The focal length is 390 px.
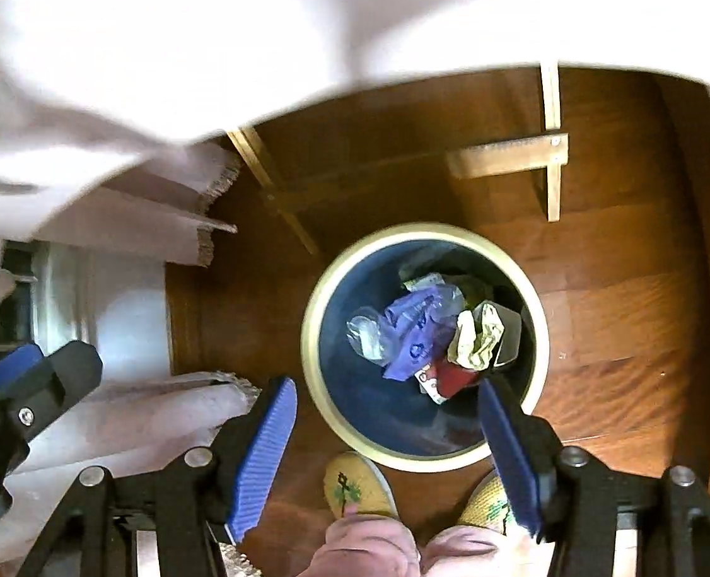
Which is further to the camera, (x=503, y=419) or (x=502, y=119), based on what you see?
(x=502, y=119)

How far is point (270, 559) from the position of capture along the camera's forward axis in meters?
0.698

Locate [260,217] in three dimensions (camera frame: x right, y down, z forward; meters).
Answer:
(-0.189, -0.140, 0.749)

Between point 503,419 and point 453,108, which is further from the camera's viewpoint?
point 453,108

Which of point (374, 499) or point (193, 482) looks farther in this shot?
point (374, 499)

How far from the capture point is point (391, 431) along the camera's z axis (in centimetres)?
44.4

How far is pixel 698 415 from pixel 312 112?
0.927 meters

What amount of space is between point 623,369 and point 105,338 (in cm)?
87.8

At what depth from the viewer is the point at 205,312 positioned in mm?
784

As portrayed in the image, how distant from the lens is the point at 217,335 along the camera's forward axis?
2.527 feet

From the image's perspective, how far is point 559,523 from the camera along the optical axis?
2.50 inches

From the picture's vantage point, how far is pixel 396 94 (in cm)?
67.8

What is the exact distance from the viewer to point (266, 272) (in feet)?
2.411

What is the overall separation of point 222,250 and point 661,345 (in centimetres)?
83.4

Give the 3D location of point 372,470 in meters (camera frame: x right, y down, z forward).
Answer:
(0.026, 0.315, 0.619)

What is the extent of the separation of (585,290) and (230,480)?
1.898ft

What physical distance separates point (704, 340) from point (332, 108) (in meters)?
0.813

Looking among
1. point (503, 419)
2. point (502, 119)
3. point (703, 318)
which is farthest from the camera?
point (502, 119)

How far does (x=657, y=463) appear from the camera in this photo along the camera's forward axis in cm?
44.5

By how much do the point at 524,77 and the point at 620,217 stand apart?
31.7 cm

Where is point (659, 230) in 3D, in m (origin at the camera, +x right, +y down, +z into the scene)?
(0.481, -0.091, 0.472)

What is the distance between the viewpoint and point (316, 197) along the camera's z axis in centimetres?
55.9

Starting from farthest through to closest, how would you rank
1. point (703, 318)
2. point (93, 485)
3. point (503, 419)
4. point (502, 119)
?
point (502, 119), point (703, 318), point (503, 419), point (93, 485)
